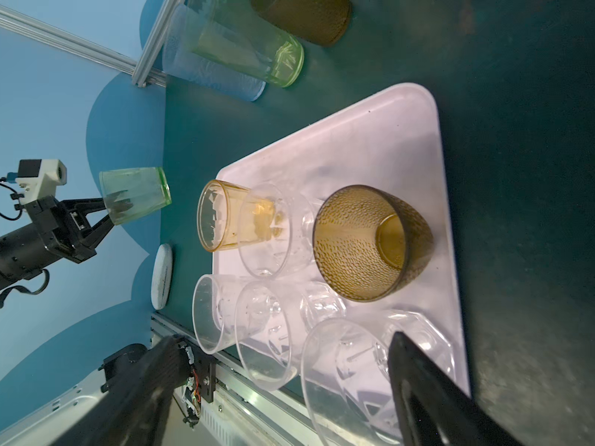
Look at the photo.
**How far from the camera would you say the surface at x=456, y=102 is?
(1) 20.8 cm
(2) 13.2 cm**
(1)

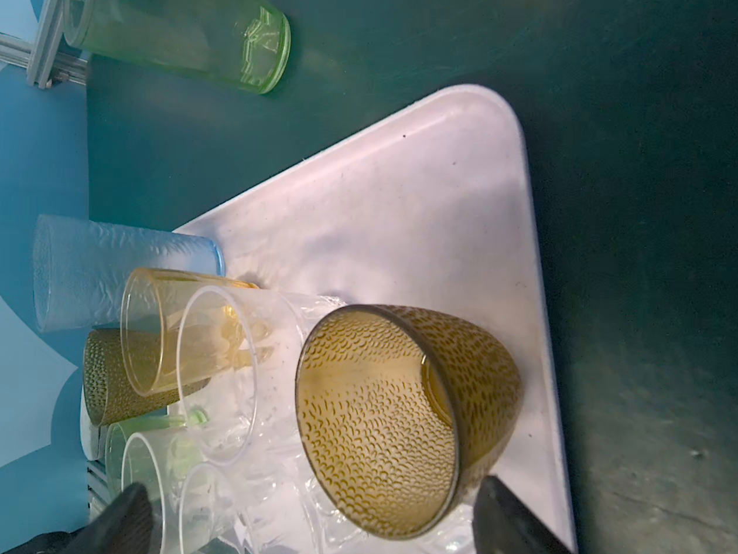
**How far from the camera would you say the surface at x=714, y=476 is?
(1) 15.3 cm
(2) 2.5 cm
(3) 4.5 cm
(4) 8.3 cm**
(1)

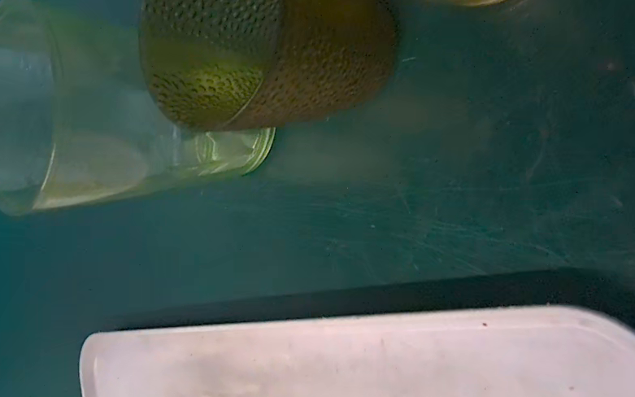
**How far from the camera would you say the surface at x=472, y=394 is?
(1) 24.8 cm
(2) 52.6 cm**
(1)

